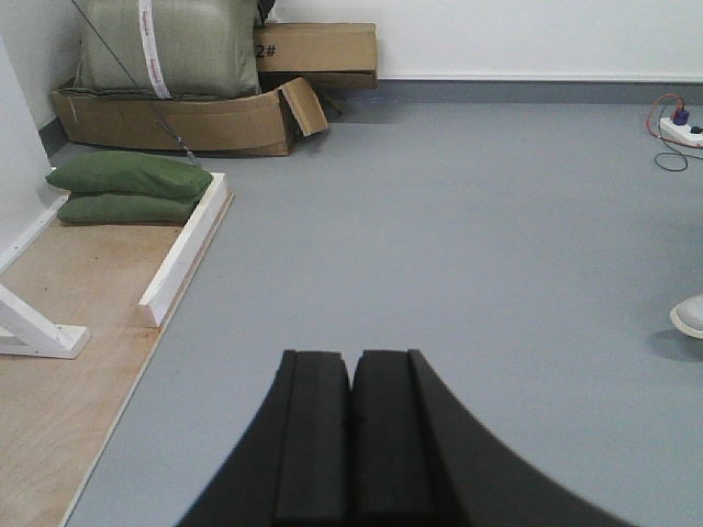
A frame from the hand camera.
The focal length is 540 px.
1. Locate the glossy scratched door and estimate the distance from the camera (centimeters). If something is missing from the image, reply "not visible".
not visible
